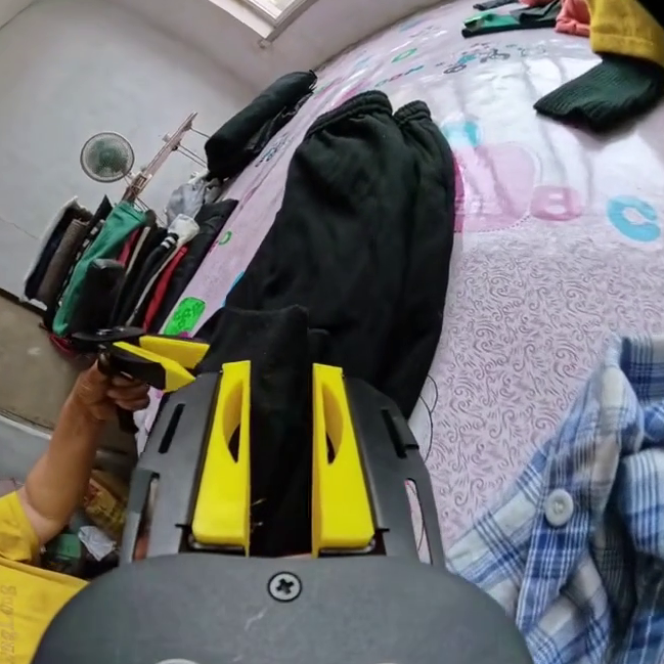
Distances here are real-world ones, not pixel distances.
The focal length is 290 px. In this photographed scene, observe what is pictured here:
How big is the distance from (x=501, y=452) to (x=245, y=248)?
1.915 feet

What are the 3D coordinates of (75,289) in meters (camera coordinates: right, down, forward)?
(-0.734, -0.150, 0.616)

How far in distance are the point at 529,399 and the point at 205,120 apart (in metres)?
3.090

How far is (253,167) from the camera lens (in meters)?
1.102

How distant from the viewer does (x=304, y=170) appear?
0.436 m

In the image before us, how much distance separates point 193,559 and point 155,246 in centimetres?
97.9

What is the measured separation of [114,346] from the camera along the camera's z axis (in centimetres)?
21.8

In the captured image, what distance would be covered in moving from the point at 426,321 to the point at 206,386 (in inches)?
7.01

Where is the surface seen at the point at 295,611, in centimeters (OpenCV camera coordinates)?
(-0.4, 4.8, 3.5)

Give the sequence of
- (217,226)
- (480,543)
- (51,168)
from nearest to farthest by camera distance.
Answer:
(480,543)
(217,226)
(51,168)

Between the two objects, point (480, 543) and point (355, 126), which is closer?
point (480, 543)

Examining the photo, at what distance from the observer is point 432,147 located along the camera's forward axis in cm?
31.1

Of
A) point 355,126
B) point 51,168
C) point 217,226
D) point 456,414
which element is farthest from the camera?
point 51,168

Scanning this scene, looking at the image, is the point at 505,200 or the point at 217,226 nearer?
the point at 505,200

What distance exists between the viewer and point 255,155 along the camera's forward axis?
1.170m

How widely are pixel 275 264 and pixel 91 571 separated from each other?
3263 millimetres

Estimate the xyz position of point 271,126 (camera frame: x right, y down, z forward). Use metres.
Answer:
(-0.241, -0.993, 1.179)

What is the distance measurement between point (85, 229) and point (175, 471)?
1377mm

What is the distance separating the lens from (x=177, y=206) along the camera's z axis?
1.388 metres

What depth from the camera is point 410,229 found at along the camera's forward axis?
26.9cm

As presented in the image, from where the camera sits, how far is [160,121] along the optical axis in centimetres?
186.1

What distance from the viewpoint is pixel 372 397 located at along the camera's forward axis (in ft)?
0.328

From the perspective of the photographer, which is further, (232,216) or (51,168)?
(51,168)
